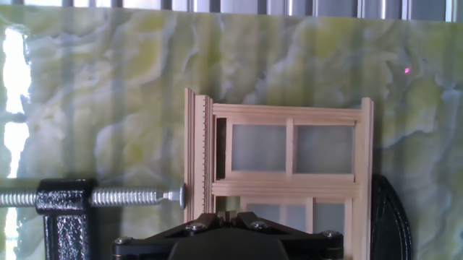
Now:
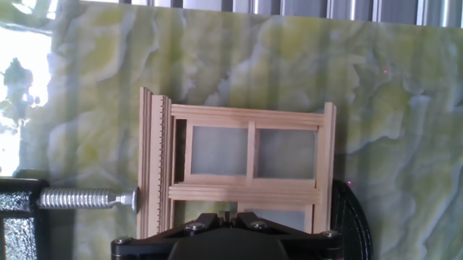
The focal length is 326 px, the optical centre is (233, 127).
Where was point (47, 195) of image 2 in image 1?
[98, 193]
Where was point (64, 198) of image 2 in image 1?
[114, 195]
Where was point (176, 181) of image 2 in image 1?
[218, 178]
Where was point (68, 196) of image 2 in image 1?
[118, 193]
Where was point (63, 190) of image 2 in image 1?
[112, 188]
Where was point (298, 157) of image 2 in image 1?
[335, 153]
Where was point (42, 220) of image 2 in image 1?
[92, 218]
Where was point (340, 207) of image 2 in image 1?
[380, 200]
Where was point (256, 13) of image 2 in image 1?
[290, 14]
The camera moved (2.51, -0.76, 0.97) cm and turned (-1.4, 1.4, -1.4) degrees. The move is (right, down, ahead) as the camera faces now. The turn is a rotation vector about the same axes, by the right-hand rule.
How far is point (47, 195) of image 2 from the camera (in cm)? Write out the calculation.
Match in image 1: (98, 193)
Lens distortion: small
With the camera's turn undone = (98, 193) rotated by (1.4, -1.4, 1.4) degrees = (88, 182)
Disparity in x = 88 - 47 = 41 px
Pixels from centre = 88 - 233 = -145 px
Depth = (focal length * move right - pixels from centre * move ahead) / disparity = (326 * 2.51 - (-145) * 0.97) / 41 = (818.26 - (-140.65)) / 41 = 958.91 / 41 = 23.4 cm
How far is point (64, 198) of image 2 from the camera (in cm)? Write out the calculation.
Match in image 1: (114, 195)
Lens distortion: small
With the camera's turn undone = (114, 195) rotated by (1.4, -1.4, 1.4) degrees = (104, 184)
Disparity in x = 104 - 64 = 40 px
Pixels from centre = 104 - 233 = -129 px
Depth = (focal length * move right - pixels from centre * move ahead) / disparity = (326 * 2.51 - (-129) * 0.97) / 40 = (818.26 - (-125.13)) / 40 = 943.39 / 40 = 23.6 cm
